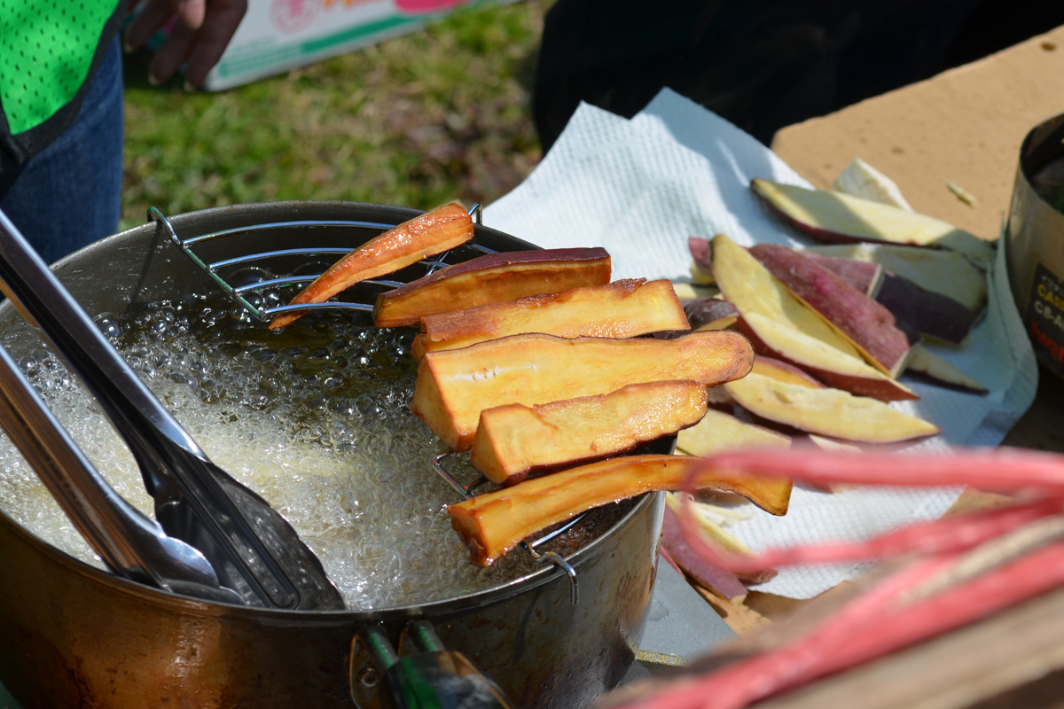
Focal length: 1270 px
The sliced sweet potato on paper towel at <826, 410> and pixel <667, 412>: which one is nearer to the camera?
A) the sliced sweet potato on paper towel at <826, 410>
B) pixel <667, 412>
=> B) pixel <667, 412>
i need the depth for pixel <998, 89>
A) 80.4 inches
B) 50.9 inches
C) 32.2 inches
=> C) 32.2 inches
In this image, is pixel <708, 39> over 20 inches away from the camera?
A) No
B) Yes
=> B) Yes
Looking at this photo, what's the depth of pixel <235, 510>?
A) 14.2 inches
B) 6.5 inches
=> A) 14.2 inches
